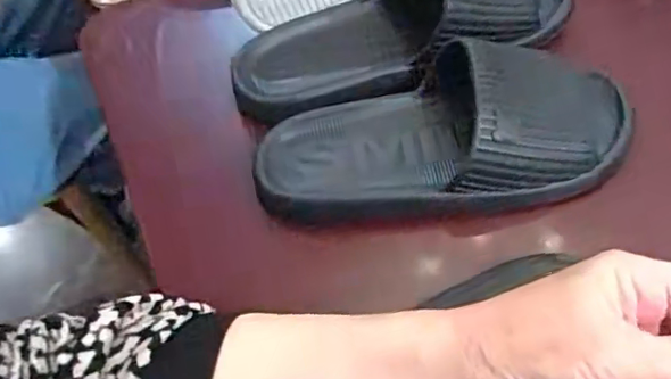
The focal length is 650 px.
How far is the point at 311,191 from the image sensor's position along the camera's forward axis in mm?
450

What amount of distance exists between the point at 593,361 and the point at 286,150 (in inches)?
10.88

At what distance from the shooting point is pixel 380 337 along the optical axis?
301mm

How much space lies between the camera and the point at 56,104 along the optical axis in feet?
3.12

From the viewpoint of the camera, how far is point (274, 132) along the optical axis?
47.3cm

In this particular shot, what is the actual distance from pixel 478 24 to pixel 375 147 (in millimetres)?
131

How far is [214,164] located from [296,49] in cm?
20.4

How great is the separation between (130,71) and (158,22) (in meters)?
0.06

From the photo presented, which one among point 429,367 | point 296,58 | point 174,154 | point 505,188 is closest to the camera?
point 429,367

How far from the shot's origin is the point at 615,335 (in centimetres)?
25.0

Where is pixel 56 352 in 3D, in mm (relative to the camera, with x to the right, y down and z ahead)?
(-128, 76, 326)

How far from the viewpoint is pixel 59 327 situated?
1.110 feet

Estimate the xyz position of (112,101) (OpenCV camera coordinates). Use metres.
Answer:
(-0.206, -0.083, 0.647)

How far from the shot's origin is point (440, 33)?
1.600 ft

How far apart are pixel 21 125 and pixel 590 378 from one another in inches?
34.85

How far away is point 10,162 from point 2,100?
0.08m

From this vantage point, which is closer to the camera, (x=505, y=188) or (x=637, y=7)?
(x=505, y=188)

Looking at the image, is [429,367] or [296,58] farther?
[296,58]

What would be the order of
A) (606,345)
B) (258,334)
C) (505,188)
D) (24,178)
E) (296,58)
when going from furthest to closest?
(24,178), (296,58), (505,188), (258,334), (606,345)

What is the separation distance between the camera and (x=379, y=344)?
29.9 cm

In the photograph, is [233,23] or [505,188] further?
[233,23]

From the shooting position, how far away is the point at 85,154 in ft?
3.20

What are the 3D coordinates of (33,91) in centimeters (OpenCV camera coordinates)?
(-39.8, -13.2, 93.9)
